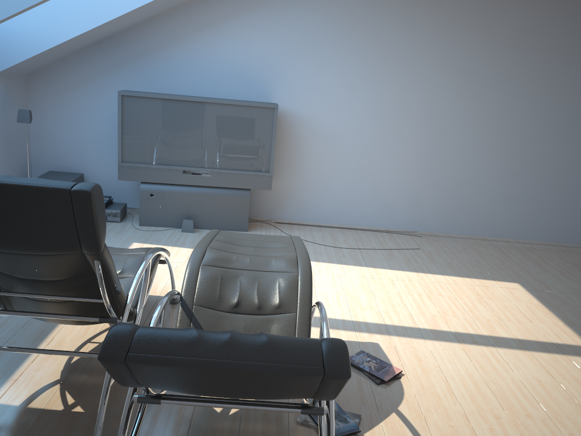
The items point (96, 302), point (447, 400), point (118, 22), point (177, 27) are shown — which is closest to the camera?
point (96, 302)

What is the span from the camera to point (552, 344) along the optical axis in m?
3.75

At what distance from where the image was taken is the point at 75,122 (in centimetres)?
587

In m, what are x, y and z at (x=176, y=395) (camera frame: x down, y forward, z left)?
(0.72, 2.04, 0.46)

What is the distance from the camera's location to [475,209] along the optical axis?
245 inches

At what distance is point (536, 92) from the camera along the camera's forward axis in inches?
230

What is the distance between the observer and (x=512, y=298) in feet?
14.9

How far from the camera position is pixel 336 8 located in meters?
5.58

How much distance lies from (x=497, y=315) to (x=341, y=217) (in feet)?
8.08

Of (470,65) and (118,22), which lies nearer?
(118,22)

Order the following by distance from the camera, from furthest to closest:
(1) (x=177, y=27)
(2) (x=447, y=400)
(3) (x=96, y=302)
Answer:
1. (1) (x=177, y=27)
2. (2) (x=447, y=400)
3. (3) (x=96, y=302)

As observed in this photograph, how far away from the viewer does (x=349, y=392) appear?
2936 mm

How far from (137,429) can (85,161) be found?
4.63 meters

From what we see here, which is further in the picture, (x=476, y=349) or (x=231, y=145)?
(x=231, y=145)

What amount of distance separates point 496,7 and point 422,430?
4819 mm

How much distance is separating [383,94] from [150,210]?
9.74 feet

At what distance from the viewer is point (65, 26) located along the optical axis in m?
4.95

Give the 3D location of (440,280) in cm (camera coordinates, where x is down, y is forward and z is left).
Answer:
(60, 482, -144)

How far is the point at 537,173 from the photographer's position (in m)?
6.11

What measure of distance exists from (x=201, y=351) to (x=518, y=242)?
5.79 m

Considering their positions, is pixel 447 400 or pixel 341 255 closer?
pixel 447 400

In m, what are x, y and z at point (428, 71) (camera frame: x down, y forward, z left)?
(-1.68, 5.77, -1.59)

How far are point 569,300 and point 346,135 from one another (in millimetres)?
2893
